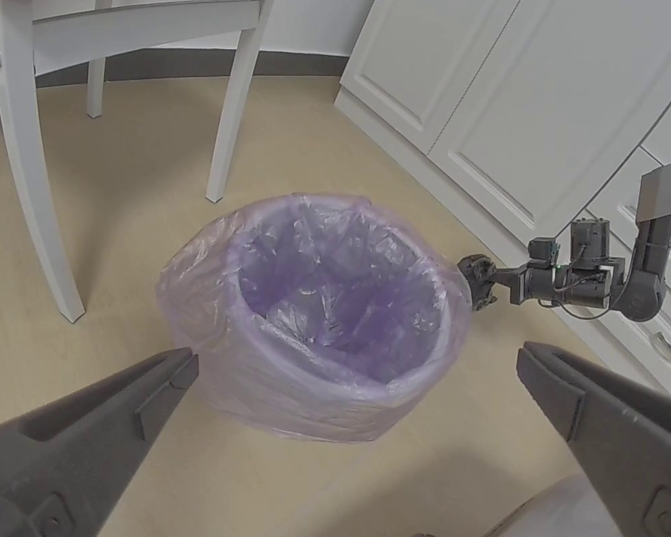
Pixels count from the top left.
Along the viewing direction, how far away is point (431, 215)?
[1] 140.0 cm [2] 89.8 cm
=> 2
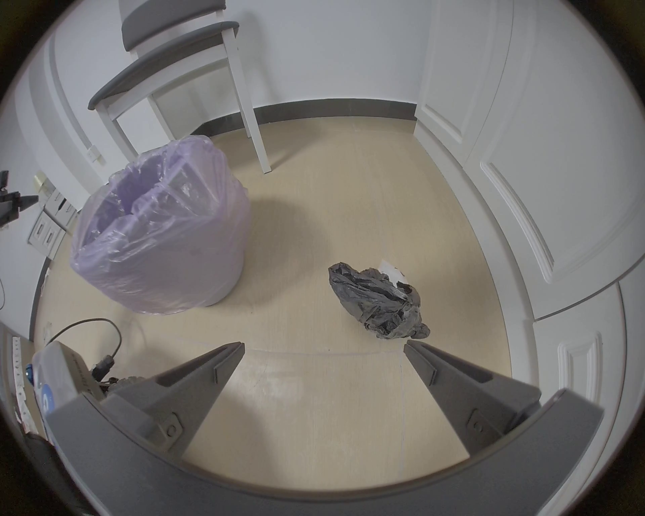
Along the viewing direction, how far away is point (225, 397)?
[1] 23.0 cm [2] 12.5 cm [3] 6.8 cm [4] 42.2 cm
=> 1
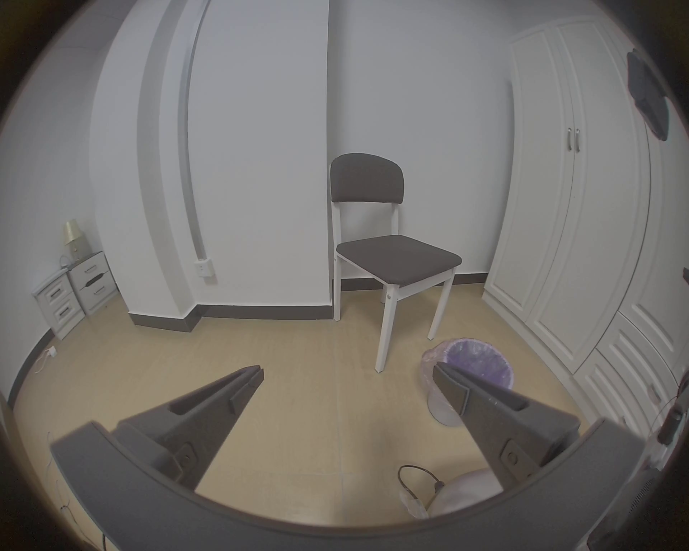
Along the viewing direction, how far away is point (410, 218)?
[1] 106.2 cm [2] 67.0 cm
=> 1
